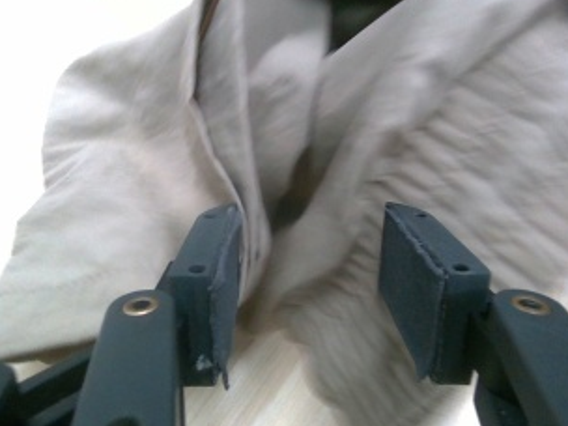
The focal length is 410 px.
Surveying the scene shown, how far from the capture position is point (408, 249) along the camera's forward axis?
84mm

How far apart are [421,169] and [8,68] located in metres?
0.25

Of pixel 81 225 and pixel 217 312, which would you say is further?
pixel 81 225

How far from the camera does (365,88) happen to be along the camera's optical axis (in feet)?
0.39

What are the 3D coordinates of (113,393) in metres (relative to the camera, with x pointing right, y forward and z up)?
(-0.022, 0.050, -0.023)

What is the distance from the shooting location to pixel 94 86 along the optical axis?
0.455 ft

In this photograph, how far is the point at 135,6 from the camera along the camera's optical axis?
33.1cm

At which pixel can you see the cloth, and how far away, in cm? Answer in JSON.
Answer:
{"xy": [458, 156], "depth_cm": 10.2}

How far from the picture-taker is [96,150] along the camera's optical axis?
12.4cm

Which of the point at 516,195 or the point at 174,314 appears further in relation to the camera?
the point at 516,195

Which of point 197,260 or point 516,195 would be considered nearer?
point 197,260

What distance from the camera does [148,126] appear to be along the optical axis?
0.13 m

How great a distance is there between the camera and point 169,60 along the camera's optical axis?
0.438 ft

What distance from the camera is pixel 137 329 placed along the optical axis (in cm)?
6.2

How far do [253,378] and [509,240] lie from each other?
4.32 inches

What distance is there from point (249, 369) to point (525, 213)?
11.6 centimetres

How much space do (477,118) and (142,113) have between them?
9.8cm

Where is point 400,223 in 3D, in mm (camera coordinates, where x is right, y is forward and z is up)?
(26, 90, -2)
